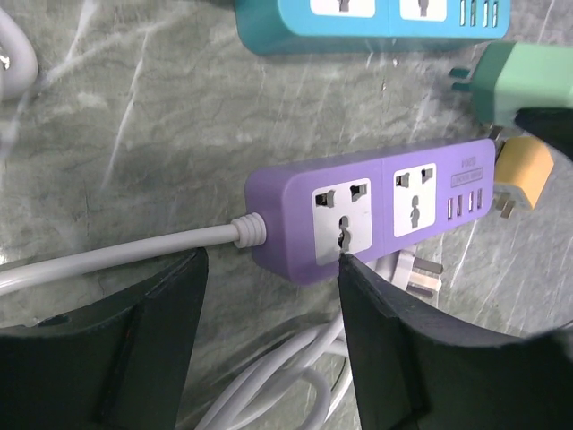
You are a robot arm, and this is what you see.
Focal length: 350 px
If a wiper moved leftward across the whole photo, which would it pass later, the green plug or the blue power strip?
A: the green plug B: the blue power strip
B: the blue power strip

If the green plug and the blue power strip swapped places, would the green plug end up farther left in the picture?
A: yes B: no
A: yes

